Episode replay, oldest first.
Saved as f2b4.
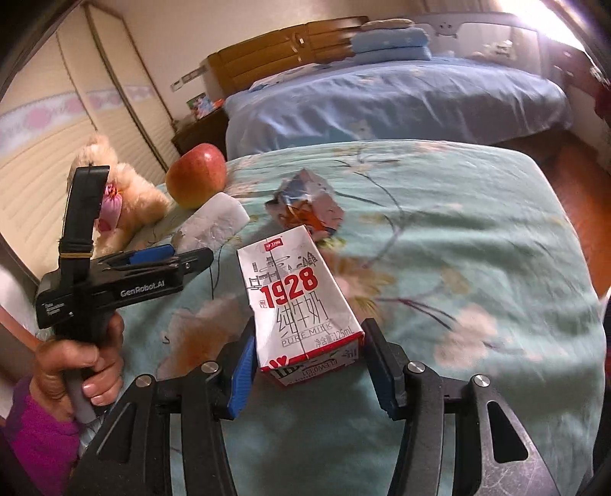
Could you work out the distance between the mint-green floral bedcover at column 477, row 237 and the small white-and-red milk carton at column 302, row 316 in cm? About 12.9 cm.
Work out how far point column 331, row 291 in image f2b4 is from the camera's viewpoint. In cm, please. About 10.7 cm.
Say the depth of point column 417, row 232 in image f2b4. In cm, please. About 15.1 cm.
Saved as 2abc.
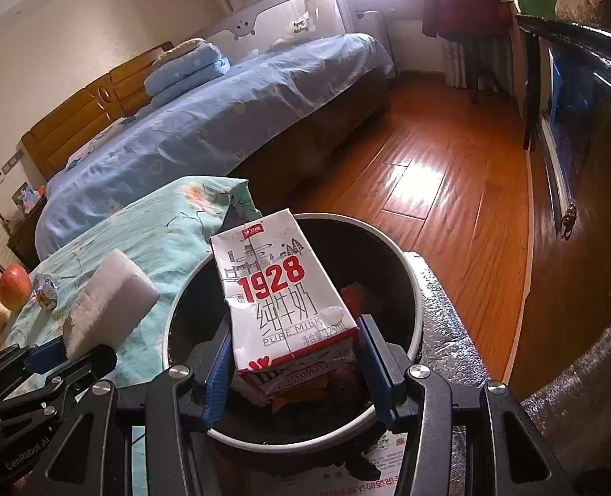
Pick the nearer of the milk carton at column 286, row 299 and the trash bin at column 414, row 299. The milk carton.
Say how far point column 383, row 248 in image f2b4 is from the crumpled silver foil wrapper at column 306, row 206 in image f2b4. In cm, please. About 6.0 cm.
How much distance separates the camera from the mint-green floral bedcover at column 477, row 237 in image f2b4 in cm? About 13.1 cm.
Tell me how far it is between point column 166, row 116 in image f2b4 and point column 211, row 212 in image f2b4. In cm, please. About 227.1 cm.
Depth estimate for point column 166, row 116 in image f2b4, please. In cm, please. About 158.3 cm.
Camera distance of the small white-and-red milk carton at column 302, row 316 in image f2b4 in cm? About 10.0 cm.
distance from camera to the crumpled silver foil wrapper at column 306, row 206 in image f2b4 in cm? About 15.9 cm.
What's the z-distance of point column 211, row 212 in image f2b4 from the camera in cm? About 21.3 cm.
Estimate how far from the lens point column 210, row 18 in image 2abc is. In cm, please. About 217.2 cm.
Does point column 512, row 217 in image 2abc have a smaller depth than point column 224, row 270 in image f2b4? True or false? False.
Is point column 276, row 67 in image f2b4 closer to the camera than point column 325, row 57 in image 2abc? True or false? False.
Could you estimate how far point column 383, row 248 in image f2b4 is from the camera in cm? About 15.2 cm.
